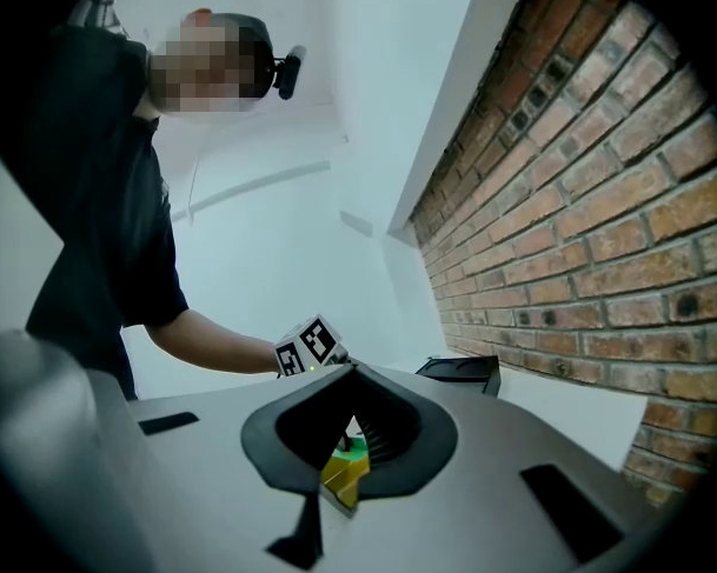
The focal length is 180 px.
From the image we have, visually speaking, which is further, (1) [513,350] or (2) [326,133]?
(2) [326,133]

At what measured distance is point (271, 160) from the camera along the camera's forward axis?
3.886 ft

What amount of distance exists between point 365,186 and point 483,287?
0.906 m

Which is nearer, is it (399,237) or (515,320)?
(515,320)

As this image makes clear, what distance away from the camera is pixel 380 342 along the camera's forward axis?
3.295ft

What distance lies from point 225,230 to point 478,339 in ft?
5.473

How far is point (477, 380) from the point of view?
0.324m

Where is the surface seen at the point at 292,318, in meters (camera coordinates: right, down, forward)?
(-0.400, 0.194, 1.034)

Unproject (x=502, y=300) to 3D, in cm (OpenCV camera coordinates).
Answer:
(41.5, 4.4, 43.0)

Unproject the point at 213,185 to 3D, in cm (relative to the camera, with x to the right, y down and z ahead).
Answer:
(-124.9, -86.0, 114.4)

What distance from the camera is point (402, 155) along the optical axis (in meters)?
0.503

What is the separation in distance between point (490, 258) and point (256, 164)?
1.722 meters

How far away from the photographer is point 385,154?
62.1 centimetres

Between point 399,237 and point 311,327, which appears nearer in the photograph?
point 311,327

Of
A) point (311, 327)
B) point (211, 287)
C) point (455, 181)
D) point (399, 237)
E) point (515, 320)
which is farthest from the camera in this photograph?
point (211, 287)

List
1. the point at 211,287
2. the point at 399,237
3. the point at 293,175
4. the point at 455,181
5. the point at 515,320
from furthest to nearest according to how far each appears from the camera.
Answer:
the point at 293,175
the point at 211,287
the point at 399,237
the point at 455,181
the point at 515,320

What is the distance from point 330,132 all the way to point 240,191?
918 mm

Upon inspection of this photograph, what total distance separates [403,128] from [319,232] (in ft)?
2.655

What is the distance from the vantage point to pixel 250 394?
6.6 centimetres

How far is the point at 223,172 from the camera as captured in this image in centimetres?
116.5

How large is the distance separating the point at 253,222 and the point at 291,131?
3.208ft

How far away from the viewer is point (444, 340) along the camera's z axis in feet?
2.808

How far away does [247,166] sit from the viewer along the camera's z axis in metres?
1.175
